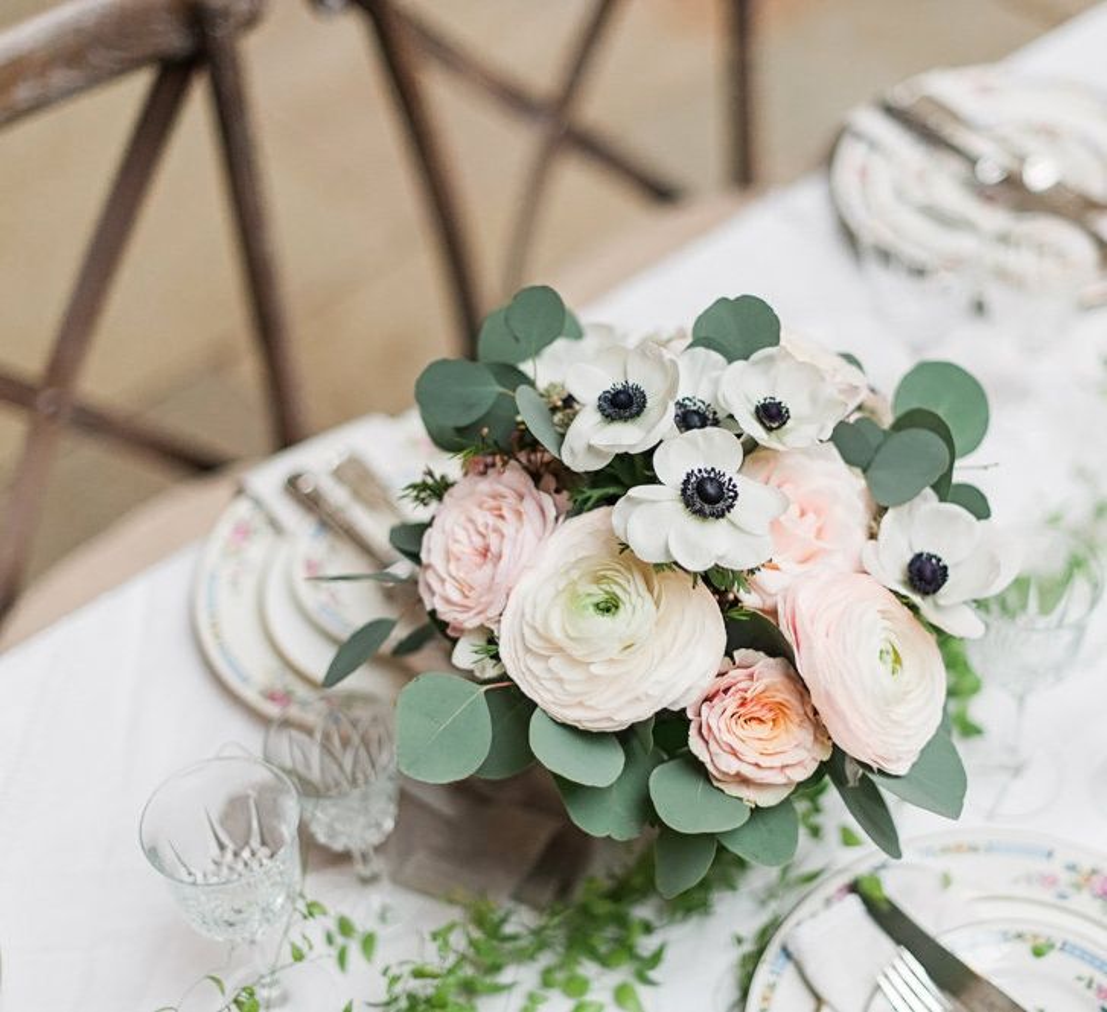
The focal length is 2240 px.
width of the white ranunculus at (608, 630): 4 inches
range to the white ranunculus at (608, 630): 39 inches
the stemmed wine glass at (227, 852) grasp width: 3 inches
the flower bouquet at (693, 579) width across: 11 inches
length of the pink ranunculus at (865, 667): 4 inches
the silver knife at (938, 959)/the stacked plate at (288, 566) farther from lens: the stacked plate
